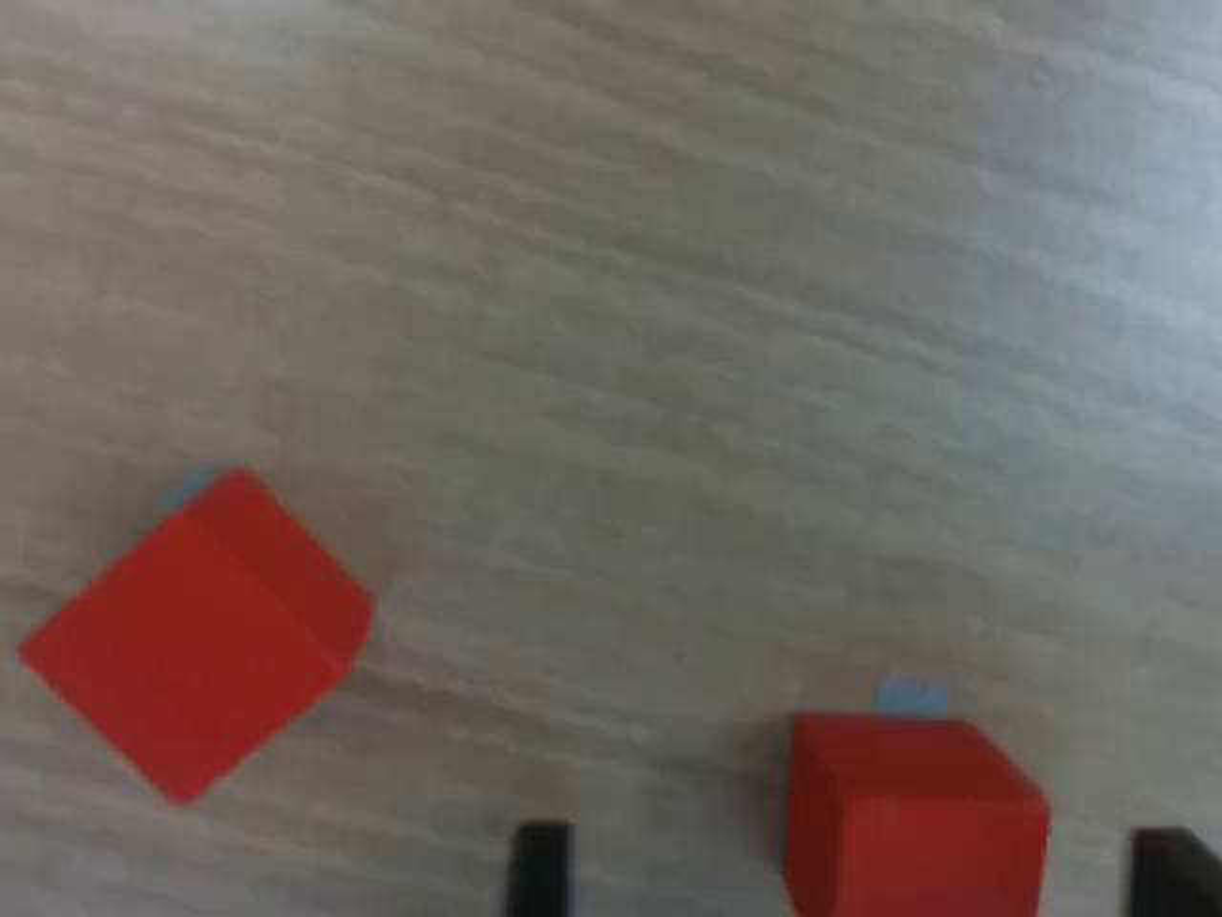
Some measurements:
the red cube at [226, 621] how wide About 0.032 meters across.
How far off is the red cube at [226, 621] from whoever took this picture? I'd say 0.127 meters.
